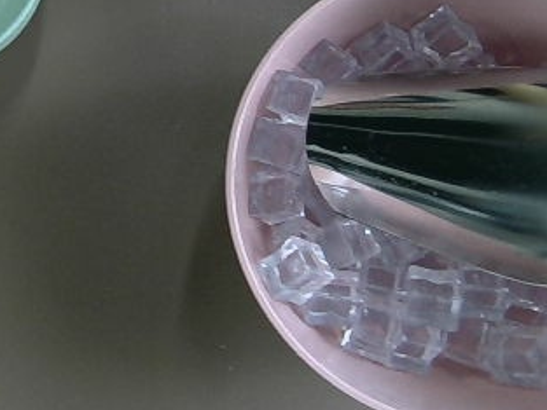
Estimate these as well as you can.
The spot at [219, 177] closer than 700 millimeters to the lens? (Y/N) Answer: Y.
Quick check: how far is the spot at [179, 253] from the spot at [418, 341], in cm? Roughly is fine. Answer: 13 centimeters.
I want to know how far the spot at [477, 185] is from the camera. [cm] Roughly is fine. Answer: 35 centimeters.
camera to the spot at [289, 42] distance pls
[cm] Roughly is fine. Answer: 36 centimeters.
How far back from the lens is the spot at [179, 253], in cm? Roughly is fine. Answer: 44 centimeters.
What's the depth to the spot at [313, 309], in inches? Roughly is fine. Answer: 15 inches.
